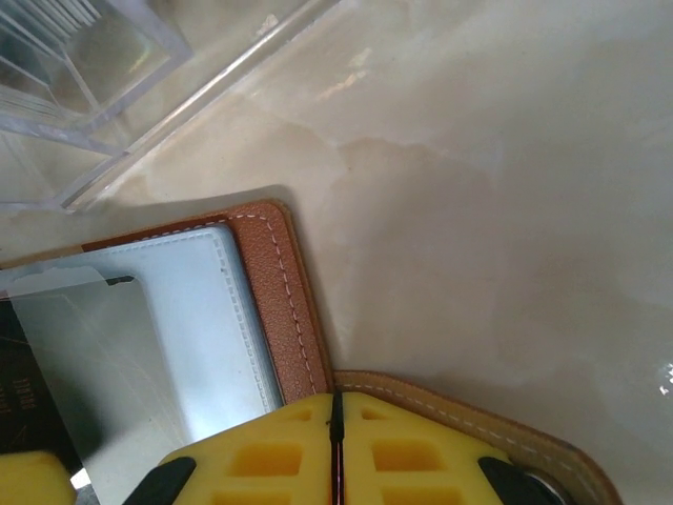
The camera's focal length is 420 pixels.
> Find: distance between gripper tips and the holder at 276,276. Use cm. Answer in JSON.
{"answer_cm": 3.4}
